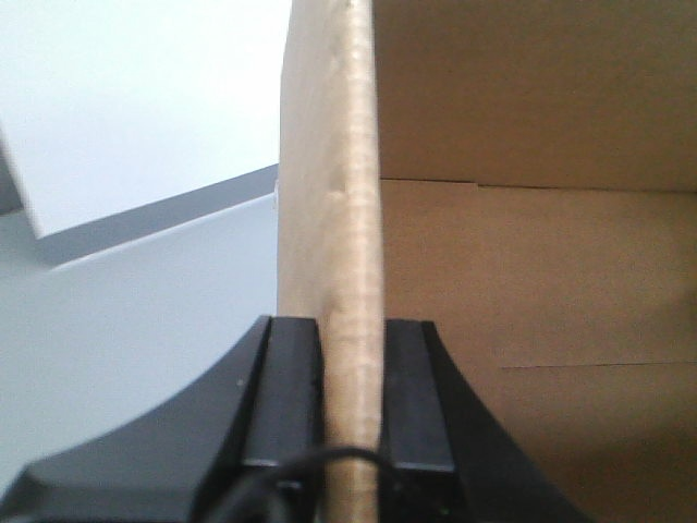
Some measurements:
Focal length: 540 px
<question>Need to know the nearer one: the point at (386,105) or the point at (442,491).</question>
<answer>point at (442,491)</answer>
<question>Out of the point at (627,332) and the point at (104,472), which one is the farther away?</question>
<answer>point at (627,332)</answer>
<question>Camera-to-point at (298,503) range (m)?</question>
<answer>0.077</answer>
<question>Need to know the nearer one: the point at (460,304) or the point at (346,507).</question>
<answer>point at (346,507)</answer>
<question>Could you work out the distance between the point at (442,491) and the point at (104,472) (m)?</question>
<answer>0.042</answer>
